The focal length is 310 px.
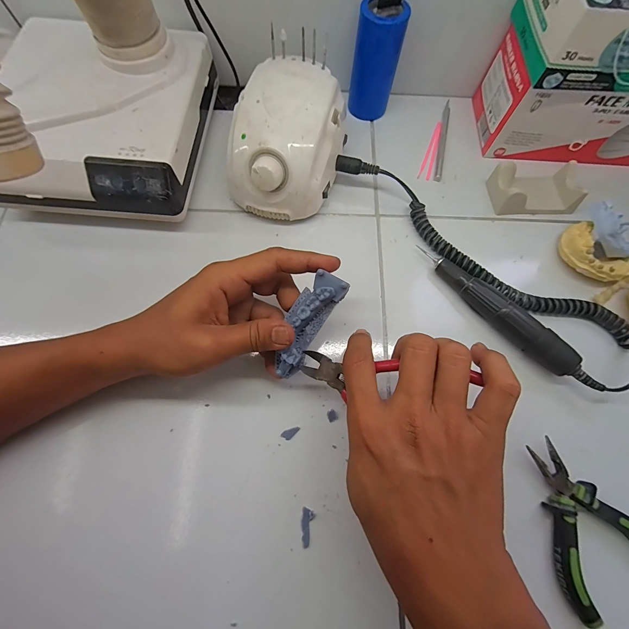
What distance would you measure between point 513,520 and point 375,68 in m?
0.464

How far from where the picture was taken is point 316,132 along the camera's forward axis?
282 mm

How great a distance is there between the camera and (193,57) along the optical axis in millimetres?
315

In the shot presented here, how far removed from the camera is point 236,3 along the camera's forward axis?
340 mm

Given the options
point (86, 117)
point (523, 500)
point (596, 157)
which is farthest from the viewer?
point (596, 157)

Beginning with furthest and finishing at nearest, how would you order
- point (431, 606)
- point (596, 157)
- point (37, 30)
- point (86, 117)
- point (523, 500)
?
point (596, 157)
point (37, 30)
point (86, 117)
point (523, 500)
point (431, 606)

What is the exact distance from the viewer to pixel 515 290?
296mm

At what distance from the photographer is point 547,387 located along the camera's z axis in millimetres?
282

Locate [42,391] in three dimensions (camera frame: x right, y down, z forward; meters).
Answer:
(-0.192, 0.054, 0.215)

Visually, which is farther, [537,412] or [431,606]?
[537,412]

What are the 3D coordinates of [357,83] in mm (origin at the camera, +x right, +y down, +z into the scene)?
(50, -269, 355)

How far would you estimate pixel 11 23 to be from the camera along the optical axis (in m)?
0.326

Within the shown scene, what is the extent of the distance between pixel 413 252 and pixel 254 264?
180 mm

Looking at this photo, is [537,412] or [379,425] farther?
[537,412]

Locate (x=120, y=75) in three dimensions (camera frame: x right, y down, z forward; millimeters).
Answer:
(-187, -231, 295)

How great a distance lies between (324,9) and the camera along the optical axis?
372 millimetres

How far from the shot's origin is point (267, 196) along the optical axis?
30.1 centimetres

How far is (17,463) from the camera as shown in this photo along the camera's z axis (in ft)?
0.831

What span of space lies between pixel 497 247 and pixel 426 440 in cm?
25.0

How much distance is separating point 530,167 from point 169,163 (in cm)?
39.4

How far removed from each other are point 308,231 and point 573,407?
304 mm

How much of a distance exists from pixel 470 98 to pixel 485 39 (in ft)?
0.188

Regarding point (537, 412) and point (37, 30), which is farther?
point (37, 30)
